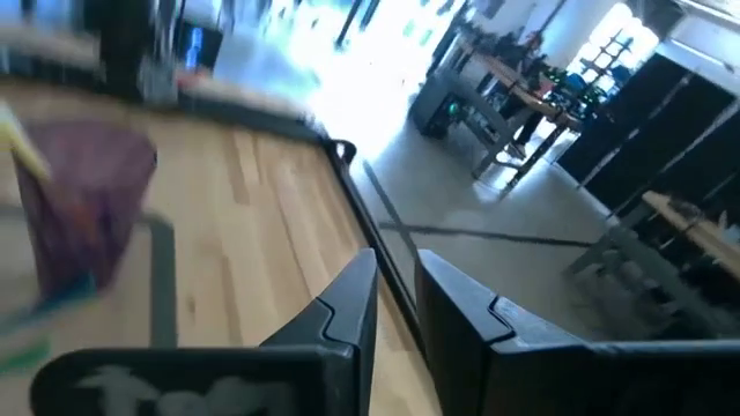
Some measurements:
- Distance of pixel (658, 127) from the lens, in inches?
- I'd estimate 160.6 in.
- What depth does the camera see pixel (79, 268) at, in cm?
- 31.8 cm or so.
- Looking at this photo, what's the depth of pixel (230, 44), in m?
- 2.981 m, roughly.
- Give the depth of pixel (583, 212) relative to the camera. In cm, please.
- Maybe 425.2 cm.
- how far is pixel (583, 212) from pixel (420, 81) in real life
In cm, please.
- That's roughly 240.0 cm.
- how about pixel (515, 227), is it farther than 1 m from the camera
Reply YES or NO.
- YES
